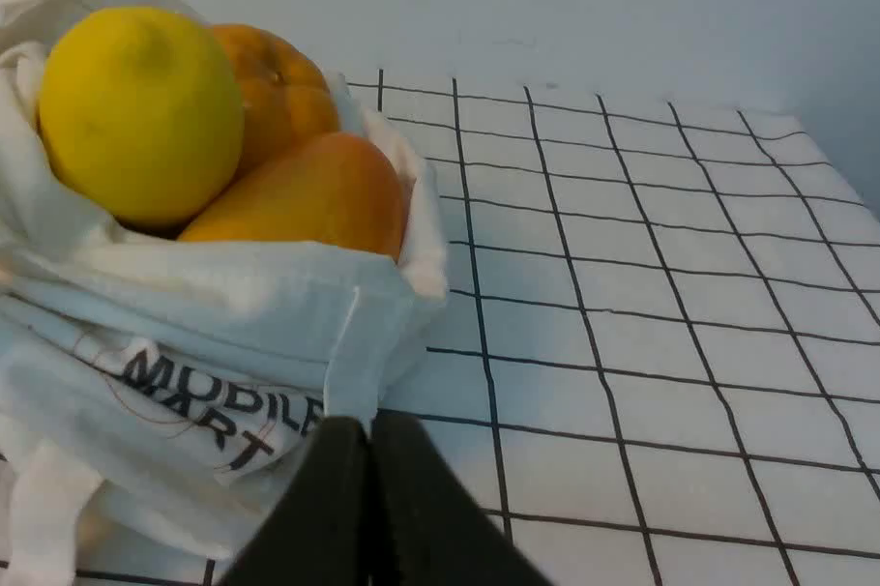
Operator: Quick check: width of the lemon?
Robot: Approximately 6.6 cm.
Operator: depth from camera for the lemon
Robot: It's roughly 27.2 cm from the lens.
